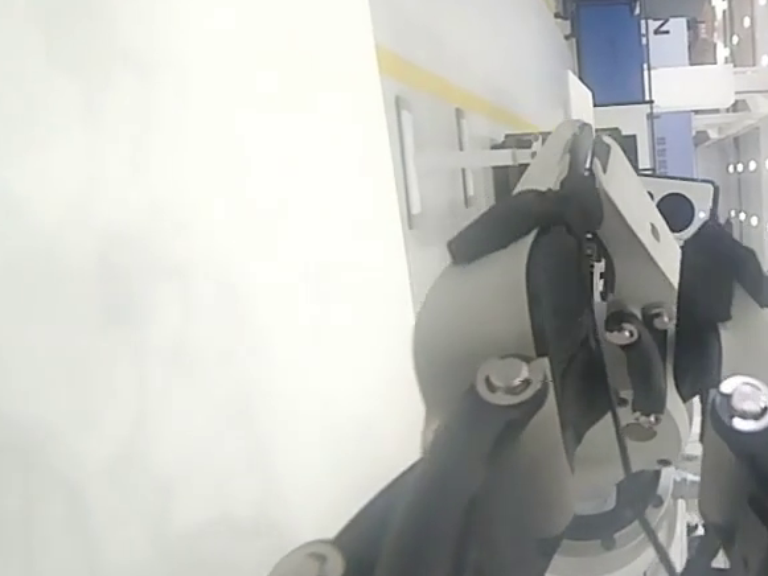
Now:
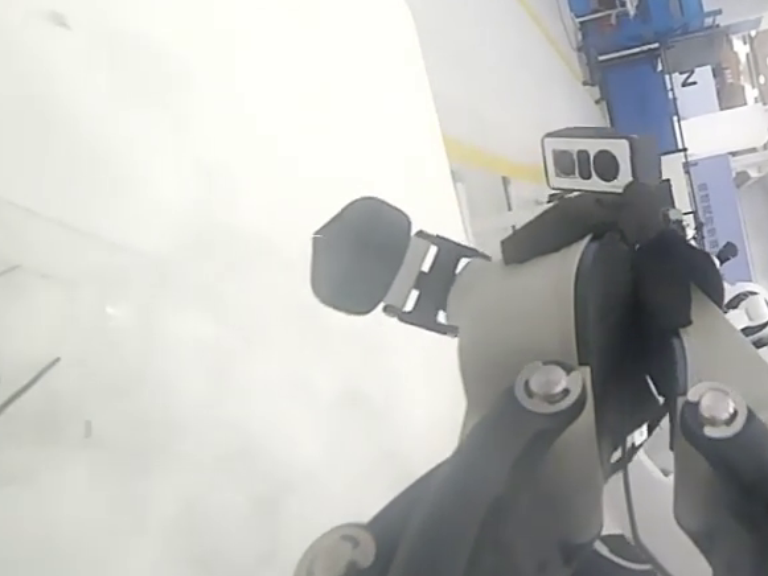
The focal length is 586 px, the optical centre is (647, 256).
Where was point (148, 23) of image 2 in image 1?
out of view
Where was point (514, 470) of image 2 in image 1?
on the gripper
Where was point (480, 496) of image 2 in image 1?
on the gripper
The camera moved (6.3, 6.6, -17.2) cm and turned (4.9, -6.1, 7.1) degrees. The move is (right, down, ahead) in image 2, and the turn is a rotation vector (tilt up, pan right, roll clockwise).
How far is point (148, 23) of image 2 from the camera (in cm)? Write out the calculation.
Same point in image 1: out of view, so can't triangulate
Estimated depth: about 36.4 cm
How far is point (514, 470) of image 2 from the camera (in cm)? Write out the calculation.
Same point in image 1: it moves with the camera, so can't triangulate
Estimated depth: about 8.1 cm
